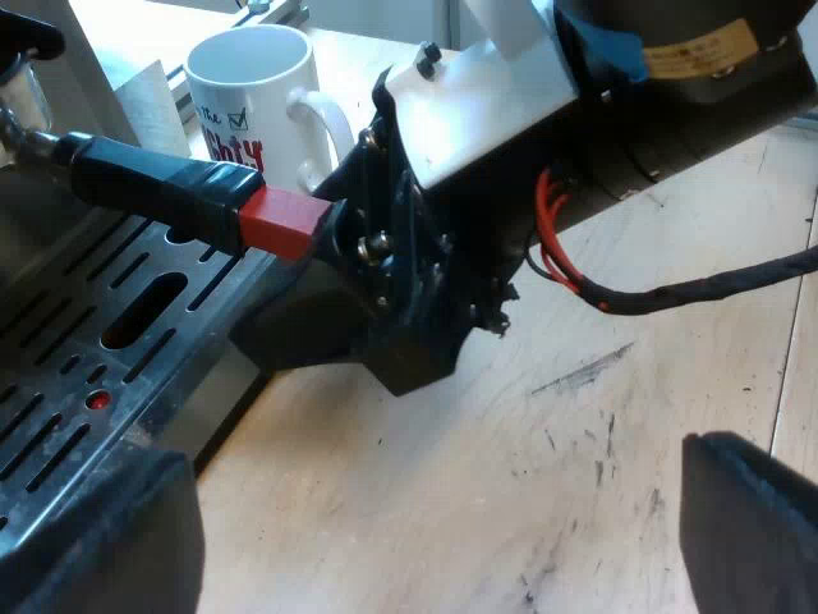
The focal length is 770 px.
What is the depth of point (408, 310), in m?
0.190
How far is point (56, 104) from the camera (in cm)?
40.4
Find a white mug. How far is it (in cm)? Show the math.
Location: (262, 109)
Edges: (206, 139), (317, 88)
Size in pixels = sqrt((317 - 206)**2 + (139 - 88)**2) = 122 px
Physical size ~ 7.9 cm
Distance = focal length * physical size / size in pixels = 770 * 7.9 / 122 = 49.9 cm
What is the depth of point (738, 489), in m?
0.101
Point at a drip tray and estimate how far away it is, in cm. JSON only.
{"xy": [118, 354], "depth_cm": 36.2}
